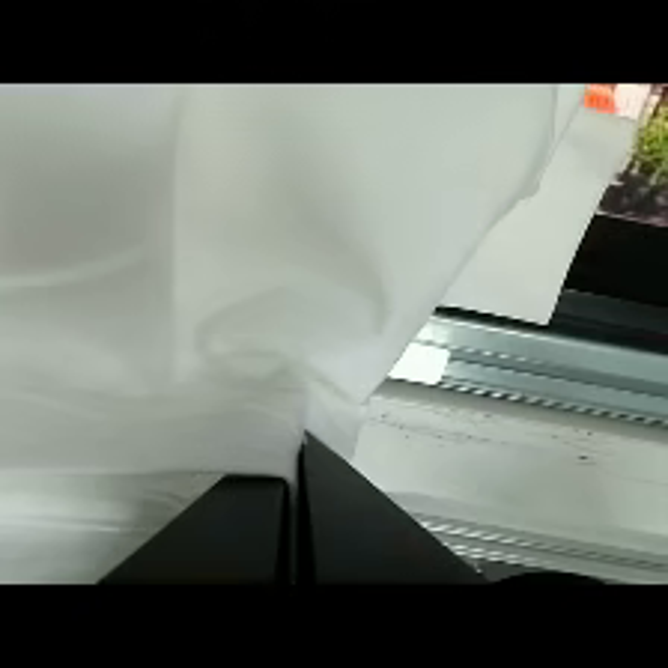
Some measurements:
The point at (x=565, y=234) sits 29.3 centimetres from the camera.
The point at (x=407, y=442) sits 37.2 centimetres from the camera.
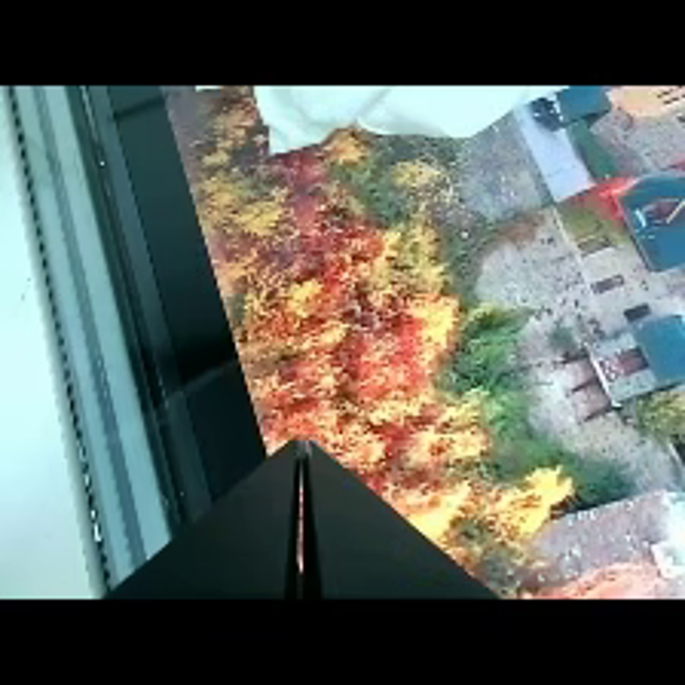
The point at (x=185, y=249) sits 43.7 centimetres from the camera.
The point at (x=65, y=368) sits 43.8 centimetres from the camera.
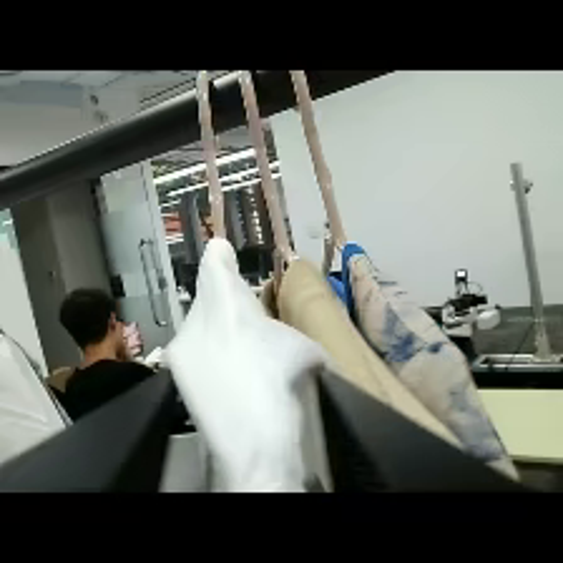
The point at (x=423, y=154) sits 289.7 centimetres from the camera.
The point at (x=375, y=124) sits 297.6 centimetres from the camera.
